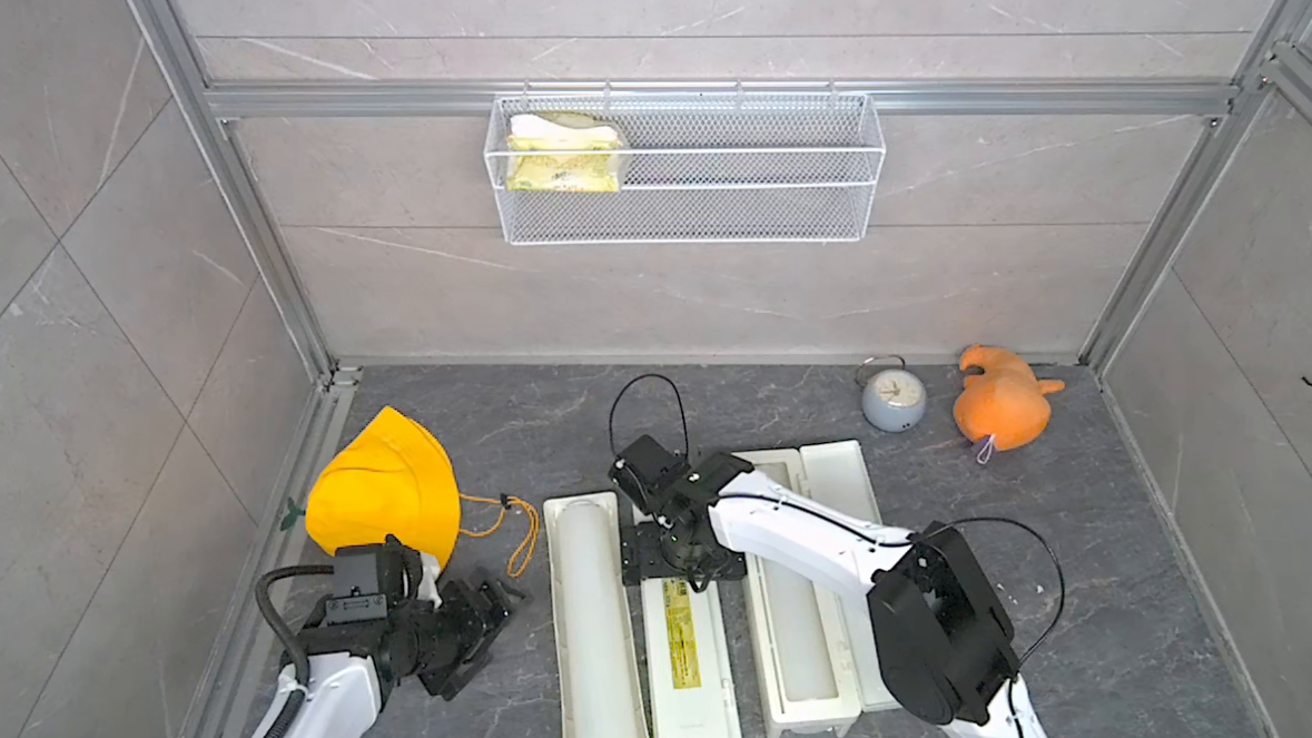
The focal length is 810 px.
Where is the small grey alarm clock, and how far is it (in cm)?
(893, 397), 113.2 cm
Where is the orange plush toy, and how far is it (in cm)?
(1005, 403), 107.7 cm
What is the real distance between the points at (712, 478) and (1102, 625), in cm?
55.3
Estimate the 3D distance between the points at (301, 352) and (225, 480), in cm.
26.7
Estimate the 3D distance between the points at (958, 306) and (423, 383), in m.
0.804
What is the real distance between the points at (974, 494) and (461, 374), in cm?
75.2
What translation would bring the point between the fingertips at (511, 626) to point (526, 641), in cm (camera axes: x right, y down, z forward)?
0.4, 3.5, 7.1
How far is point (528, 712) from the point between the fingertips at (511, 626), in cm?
10.4
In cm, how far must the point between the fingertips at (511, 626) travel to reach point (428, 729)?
14.7
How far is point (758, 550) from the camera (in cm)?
69.7
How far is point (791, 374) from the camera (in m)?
1.220
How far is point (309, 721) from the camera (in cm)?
53.2
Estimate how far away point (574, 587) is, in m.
0.927
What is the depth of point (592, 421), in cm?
116.6
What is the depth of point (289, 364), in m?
1.207
